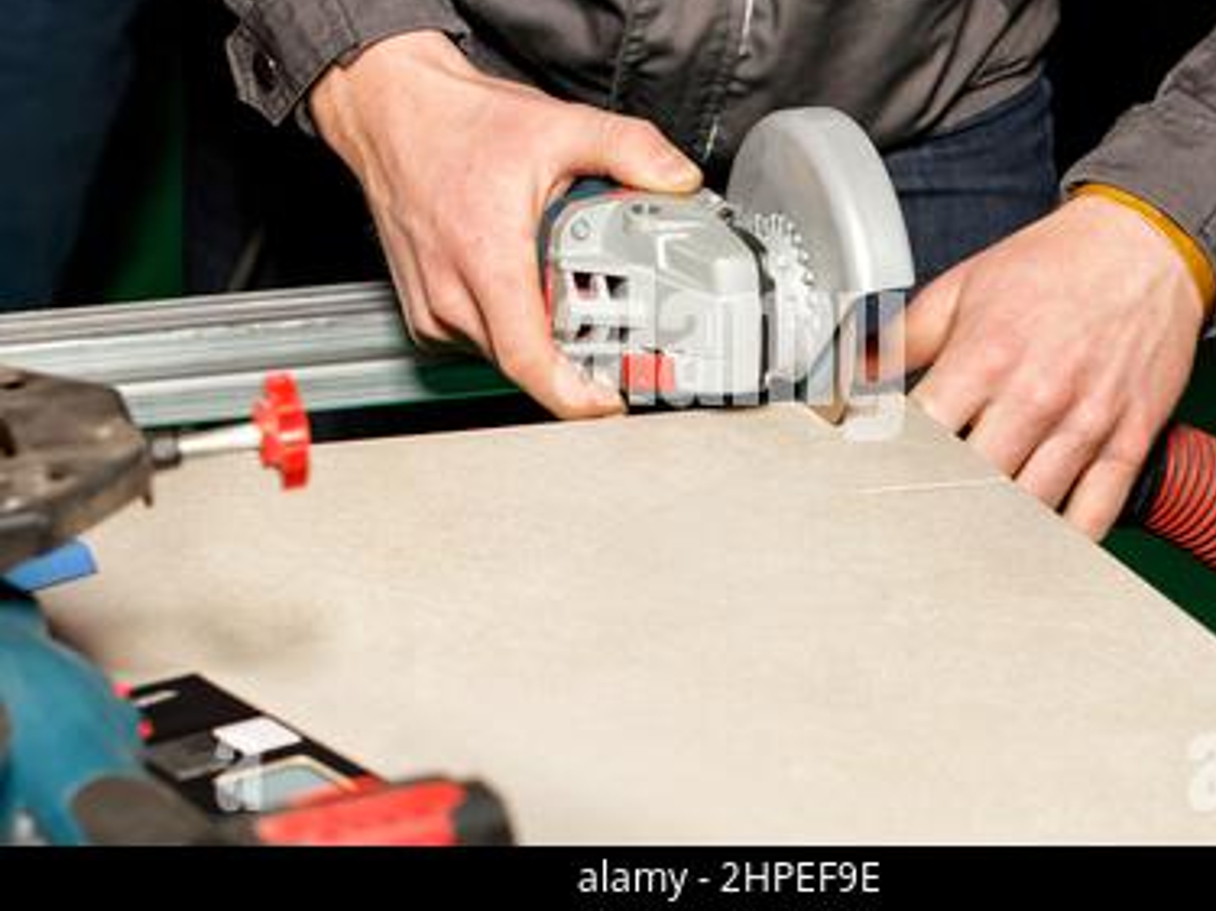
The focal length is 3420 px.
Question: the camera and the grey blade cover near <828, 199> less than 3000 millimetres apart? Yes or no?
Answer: yes

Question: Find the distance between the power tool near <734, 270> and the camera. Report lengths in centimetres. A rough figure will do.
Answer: 140 centimetres

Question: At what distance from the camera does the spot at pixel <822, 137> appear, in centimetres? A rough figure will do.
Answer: 144 centimetres

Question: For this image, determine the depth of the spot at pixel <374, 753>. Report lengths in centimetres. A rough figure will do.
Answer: 120 centimetres

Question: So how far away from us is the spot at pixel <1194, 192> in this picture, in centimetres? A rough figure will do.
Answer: 159 centimetres

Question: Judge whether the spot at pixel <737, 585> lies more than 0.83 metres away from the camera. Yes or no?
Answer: yes

